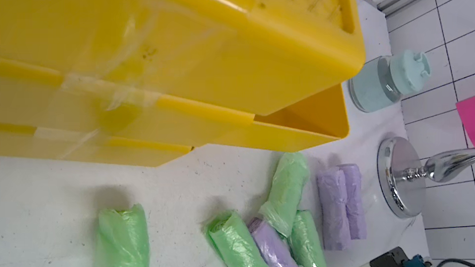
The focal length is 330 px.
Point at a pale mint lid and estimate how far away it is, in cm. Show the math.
Location: (411, 71)
Edge pixels: (392, 77), (429, 65)
Span in the image = sqrt((429 - 392)**2 + (77 - 65)**2) = 39 px
Real span ~ 6.5 cm
Distance from the camera = focal length * real span / span in the image = 330 * 6.5 / 39 = 55.0 cm
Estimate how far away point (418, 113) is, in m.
0.743
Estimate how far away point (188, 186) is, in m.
0.353
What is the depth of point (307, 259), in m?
0.405
